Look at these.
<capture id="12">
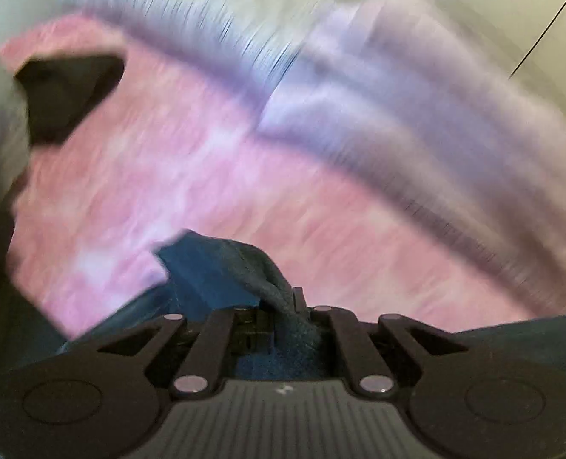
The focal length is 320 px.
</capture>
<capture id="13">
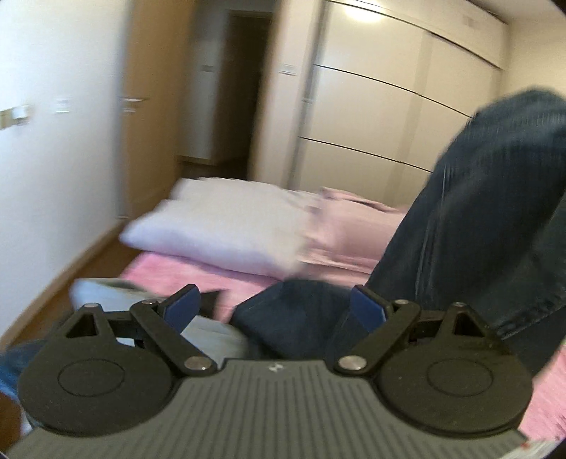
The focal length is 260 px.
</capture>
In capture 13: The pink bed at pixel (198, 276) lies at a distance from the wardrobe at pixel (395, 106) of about 2.069 m.
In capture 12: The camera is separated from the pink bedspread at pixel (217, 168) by 0.420 m.
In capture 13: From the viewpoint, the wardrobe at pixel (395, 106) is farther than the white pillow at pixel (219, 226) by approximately 1.000 m.
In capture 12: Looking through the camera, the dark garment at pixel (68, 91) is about 0.351 m away.
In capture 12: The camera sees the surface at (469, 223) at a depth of 0.457 m.
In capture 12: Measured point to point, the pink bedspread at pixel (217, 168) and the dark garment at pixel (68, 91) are 0.263 m apart.
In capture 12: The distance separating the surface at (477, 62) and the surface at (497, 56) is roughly 1.612 m.
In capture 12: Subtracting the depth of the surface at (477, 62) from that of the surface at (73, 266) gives -0.048 m.
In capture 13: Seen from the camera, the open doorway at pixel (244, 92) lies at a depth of 3.539 m.
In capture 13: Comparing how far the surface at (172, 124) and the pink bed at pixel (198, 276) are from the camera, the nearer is the pink bed at pixel (198, 276).
